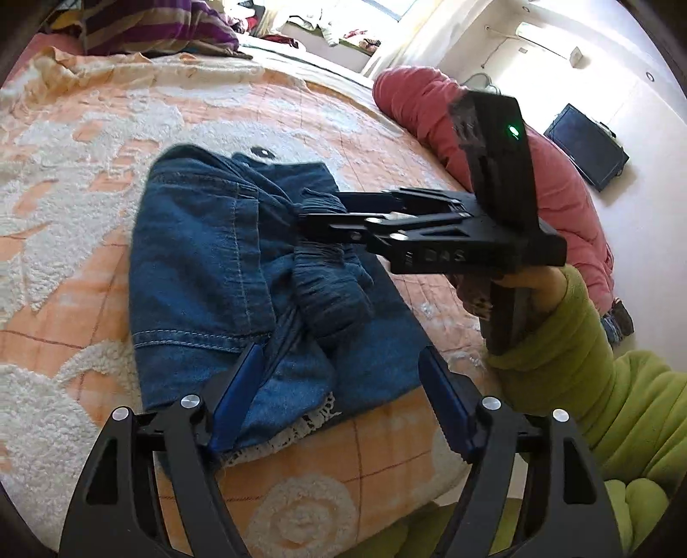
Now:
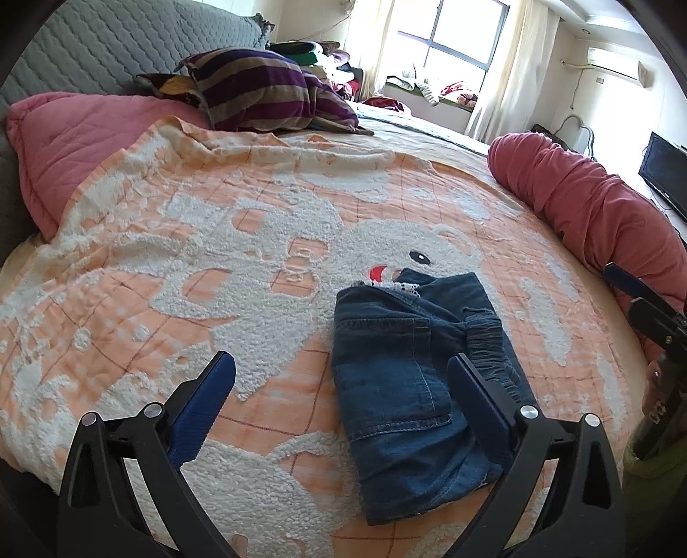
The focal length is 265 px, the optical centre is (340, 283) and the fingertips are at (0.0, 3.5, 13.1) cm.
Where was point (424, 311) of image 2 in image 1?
[252, 183]
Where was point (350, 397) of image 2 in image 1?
[138, 282]
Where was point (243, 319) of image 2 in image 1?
[54, 223]
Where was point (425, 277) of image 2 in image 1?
[259, 163]
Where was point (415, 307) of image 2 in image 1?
[242, 177]
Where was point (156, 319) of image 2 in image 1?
out of view
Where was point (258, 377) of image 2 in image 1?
[53, 280]
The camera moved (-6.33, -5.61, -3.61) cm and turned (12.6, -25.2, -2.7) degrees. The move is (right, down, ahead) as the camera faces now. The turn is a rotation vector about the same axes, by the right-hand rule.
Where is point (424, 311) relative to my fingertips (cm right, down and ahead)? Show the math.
Same point in image 1: (252, 183)
Lens distortion: too large to triangulate
Depth by eye ≈ 22.3 cm
Right of the camera ≈ 7.3 cm
Down from the camera ≈ 2.5 cm
Offset = (right, down, depth) - fingertips = (7.3, 2.5, 22.3) - (0.0, 3.5, 13.1) = (7.3, -1.0, 9.2) cm
Between the fingers? no
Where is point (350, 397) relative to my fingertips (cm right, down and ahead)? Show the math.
Same point in image 1: (138, 282)
Lens distortion: too large to triangulate
Depth by eye ≈ 17.1 cm
Right of the camera ≈ 0.7 cm
Down from the camera ≈ 7.9 cm
Offset = (right, down, depth) - fingertips = (0.7, 7.9, 17.1) - (0.0, 3.5, 13.1) = (0.7, 4.4, 4.0) cm
Between the fingers? no
